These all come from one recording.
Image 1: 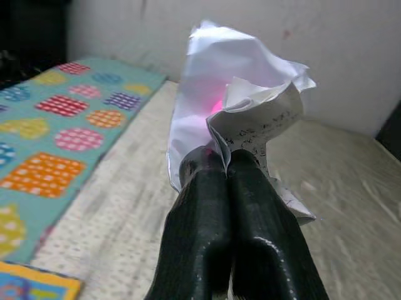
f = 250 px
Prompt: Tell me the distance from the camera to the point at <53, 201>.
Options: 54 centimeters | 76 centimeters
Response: 54 centimeters

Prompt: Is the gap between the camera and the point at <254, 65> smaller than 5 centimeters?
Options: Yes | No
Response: No

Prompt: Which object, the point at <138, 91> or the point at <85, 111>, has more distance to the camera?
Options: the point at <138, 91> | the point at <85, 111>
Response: the point at <138, 91>

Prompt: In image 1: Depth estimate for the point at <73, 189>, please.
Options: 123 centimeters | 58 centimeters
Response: 58 centimeters

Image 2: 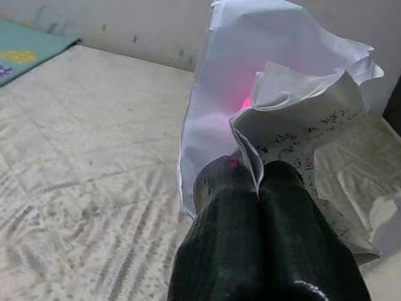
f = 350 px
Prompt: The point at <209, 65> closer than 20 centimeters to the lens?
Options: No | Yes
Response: Yes

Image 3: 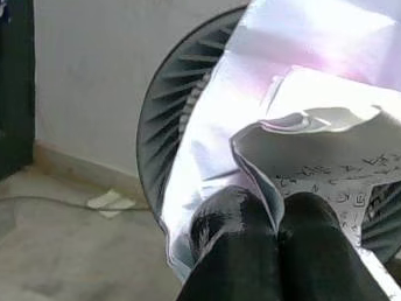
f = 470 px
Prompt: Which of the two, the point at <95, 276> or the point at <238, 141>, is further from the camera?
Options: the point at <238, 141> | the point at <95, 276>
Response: the point at <95, 276>

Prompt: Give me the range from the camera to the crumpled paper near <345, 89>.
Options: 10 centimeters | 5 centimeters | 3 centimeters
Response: 10 centimeters

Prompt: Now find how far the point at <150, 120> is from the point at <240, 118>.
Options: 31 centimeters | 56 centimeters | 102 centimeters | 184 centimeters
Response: 31 centimeters

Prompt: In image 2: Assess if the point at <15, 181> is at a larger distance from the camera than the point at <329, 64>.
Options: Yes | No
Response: Yes

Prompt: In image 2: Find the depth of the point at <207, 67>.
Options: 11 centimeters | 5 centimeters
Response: 11 centimeters

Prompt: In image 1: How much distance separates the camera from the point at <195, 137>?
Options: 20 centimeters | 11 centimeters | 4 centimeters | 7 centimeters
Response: 11 centimeters

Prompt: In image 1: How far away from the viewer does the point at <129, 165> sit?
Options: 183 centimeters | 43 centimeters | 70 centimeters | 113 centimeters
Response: 70 centimeters

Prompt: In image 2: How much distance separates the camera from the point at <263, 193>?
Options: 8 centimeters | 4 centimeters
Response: 8 centimeters

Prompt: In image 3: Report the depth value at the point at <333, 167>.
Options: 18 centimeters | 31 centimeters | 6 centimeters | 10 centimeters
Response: 10 centimeters

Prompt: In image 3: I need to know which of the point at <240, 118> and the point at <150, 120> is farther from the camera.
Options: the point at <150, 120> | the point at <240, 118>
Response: the point at <150, 120>

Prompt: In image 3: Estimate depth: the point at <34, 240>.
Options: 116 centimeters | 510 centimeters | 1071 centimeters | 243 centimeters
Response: 116 centimeters

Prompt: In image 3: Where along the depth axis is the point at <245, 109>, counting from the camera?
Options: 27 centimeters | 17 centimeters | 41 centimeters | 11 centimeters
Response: 11 centimeters

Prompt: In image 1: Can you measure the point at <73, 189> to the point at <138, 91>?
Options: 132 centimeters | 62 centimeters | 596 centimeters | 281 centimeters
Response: 62 centimeters

